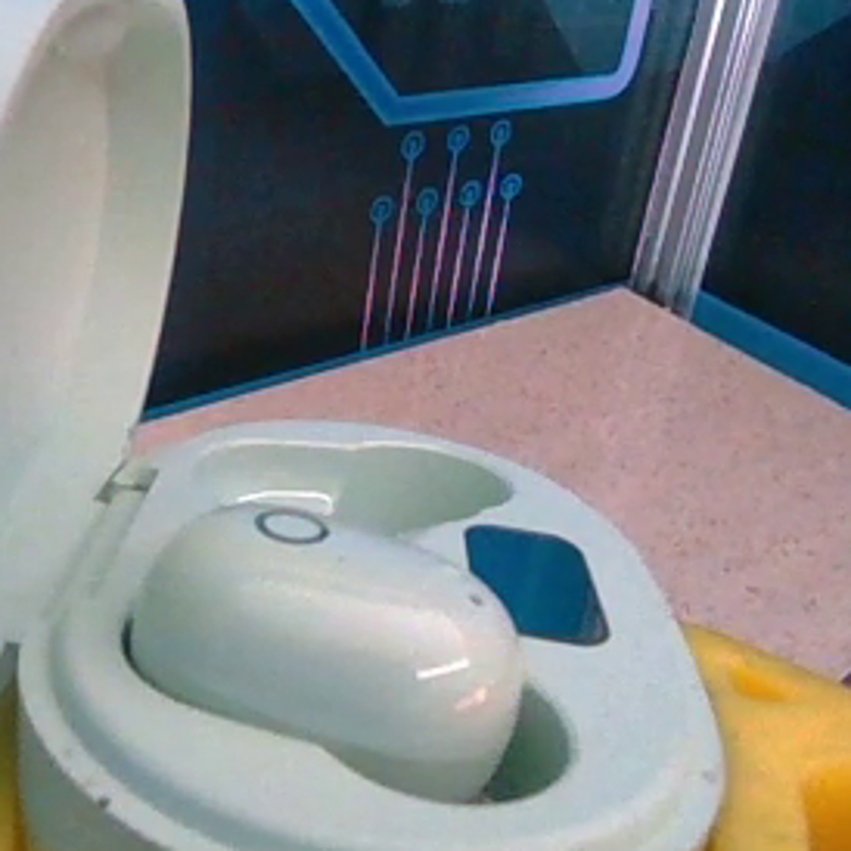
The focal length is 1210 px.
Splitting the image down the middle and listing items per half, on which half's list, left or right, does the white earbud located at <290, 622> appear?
Left.
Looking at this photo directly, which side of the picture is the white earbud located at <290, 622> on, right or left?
Left.
